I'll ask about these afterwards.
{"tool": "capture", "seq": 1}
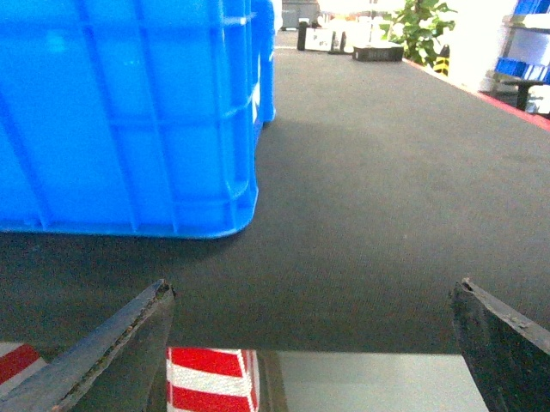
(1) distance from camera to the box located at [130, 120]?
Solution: 19.7 centimeters
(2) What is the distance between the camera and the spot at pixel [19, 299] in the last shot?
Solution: 21.2 centimeters
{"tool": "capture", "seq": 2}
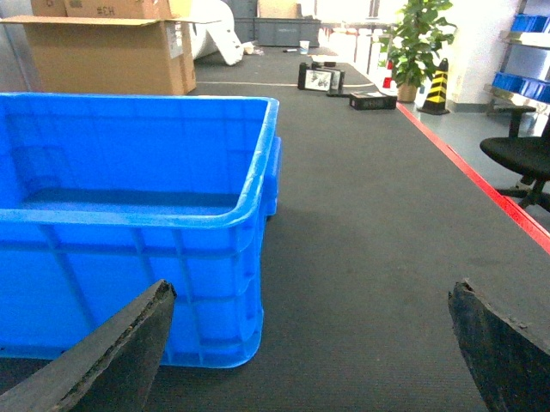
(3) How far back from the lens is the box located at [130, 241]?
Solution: 23.9 centimeters
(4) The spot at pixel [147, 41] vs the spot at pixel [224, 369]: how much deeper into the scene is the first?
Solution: 72.3 centimeters
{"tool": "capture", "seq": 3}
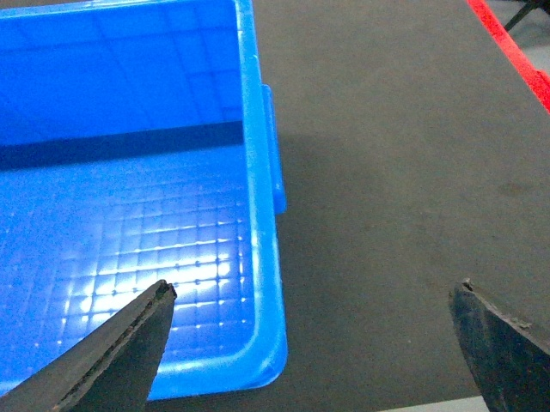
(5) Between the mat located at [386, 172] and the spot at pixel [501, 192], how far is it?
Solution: 13.1 centimeters
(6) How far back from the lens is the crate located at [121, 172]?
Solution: 41.6 centimeters
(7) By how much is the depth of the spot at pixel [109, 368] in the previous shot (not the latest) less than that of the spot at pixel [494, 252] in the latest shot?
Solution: 28.9 centimeters
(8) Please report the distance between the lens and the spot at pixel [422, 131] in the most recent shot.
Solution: 44.5 centimeters
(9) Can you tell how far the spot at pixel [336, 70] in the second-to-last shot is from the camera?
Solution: 130.8 centimeters
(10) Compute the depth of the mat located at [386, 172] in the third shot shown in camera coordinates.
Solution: 41.5 centimeters
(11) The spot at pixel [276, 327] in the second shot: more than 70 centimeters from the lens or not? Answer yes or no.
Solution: No
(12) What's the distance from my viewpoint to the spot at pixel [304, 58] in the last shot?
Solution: 53.5 centimeters
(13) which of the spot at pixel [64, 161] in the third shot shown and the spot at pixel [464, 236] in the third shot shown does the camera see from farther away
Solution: The spot at pixel [64, 161] in the third shot shown
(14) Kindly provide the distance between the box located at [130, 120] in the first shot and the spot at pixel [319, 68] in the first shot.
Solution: 84.6 centimeters
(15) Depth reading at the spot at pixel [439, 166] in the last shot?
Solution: 41.6 centimeters
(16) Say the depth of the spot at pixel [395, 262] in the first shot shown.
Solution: 23.7 centimeters
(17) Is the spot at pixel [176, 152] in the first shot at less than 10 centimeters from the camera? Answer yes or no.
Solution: No
